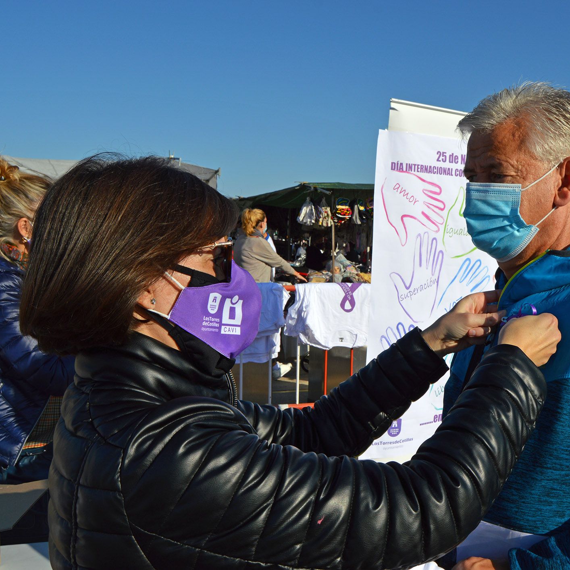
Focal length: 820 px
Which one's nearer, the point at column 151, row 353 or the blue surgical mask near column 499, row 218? point at column 151, row 353
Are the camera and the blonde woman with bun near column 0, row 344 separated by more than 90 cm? yes
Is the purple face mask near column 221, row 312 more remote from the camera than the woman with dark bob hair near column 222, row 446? yes
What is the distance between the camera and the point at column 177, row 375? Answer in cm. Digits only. 103.2
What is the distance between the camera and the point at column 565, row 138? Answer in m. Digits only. 1.226
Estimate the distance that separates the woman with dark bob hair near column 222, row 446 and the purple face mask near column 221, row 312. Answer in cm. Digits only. 21.0
